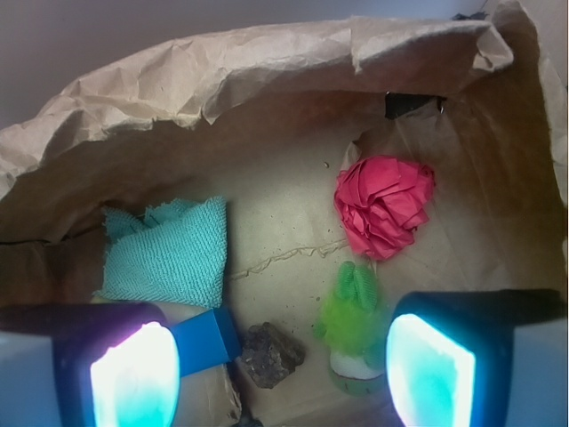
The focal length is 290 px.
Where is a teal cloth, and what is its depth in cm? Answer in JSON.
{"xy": [166, 257], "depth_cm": 17.6}
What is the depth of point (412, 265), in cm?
18.8
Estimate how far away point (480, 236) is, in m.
0.176
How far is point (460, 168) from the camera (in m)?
0.172
